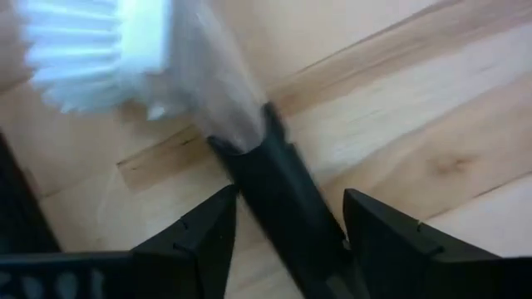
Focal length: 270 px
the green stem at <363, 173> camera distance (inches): No green stem in view
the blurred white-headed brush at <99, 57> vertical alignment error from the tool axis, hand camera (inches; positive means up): 2
